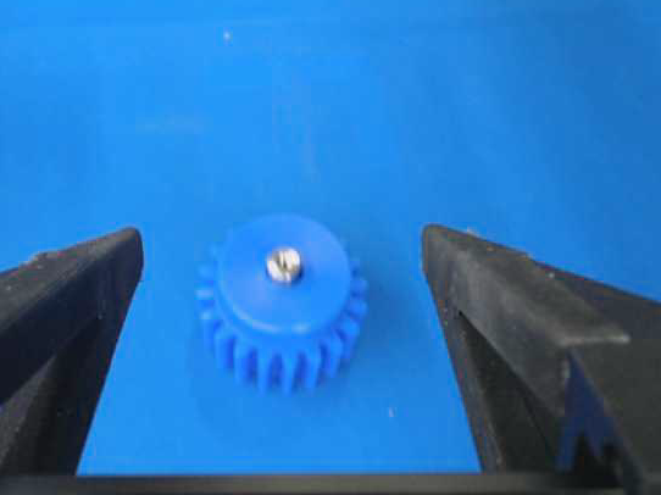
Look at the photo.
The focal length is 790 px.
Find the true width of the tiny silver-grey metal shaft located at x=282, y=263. About 13 mm
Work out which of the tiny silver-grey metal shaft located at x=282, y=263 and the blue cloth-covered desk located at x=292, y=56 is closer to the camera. The tiny silver-grey metal shaft
